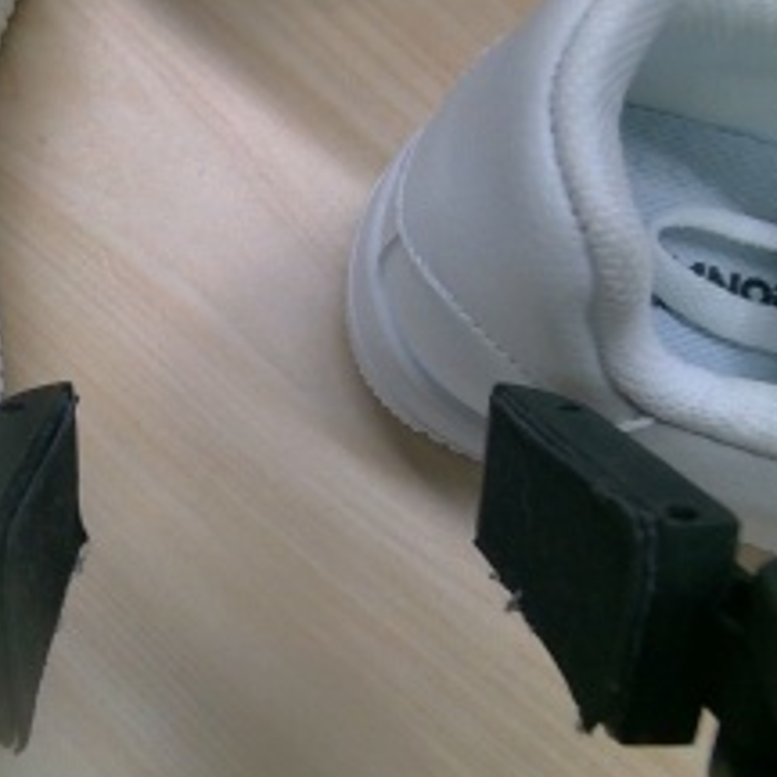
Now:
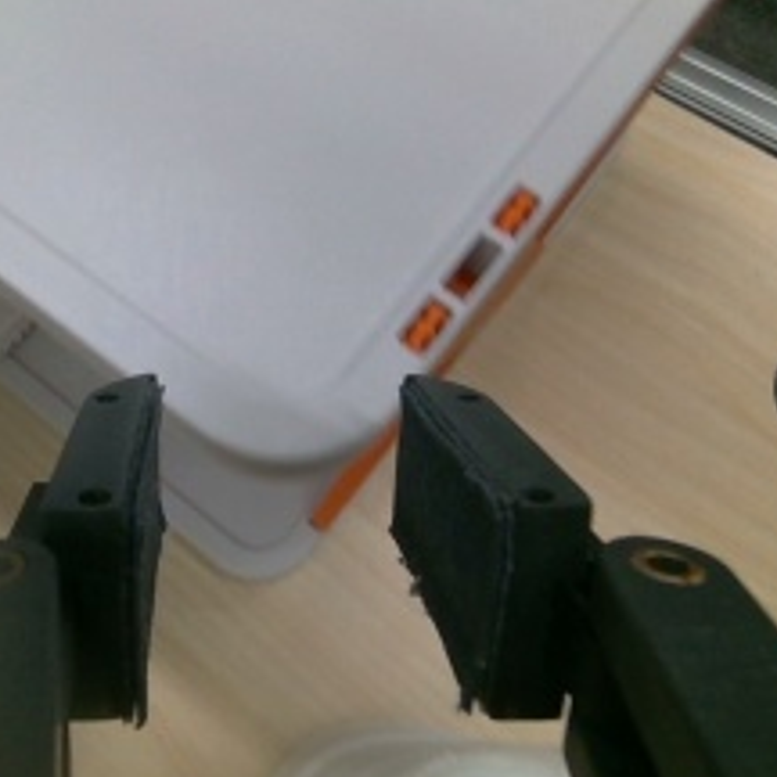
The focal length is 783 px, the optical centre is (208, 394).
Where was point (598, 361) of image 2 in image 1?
out of view
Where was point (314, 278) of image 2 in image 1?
out of view
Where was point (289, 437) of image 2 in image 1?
moved
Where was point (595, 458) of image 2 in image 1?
out of view
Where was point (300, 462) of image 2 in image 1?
moved
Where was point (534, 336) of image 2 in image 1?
out of view
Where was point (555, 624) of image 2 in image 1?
on the gripper
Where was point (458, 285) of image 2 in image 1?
moved
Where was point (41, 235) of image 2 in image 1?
out of view
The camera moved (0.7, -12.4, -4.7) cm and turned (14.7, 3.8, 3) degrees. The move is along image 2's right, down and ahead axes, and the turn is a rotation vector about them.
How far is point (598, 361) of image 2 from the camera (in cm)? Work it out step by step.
In image 1: out of view, so can't triangulate
Estimated depth ≈ 30.0 cm
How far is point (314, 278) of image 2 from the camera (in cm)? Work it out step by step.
In image 1: out of view, so can't triangulate
Estimated depth ≈ 12.8 cm
